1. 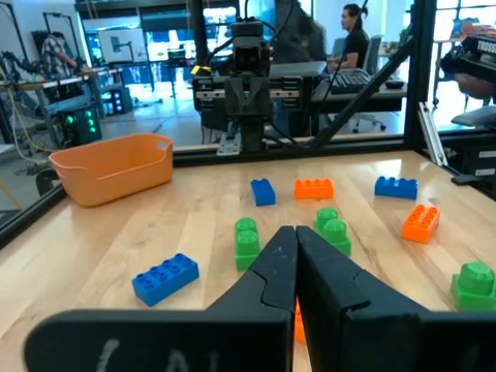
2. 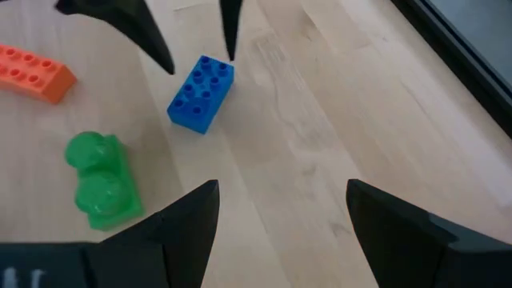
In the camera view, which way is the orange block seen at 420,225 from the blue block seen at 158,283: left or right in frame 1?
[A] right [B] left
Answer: A
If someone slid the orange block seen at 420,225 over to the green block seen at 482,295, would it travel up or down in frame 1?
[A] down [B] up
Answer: A
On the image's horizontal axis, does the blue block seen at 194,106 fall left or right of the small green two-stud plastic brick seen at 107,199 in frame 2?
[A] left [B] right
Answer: B
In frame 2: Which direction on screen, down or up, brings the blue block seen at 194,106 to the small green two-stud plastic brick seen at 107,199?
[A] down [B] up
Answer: A
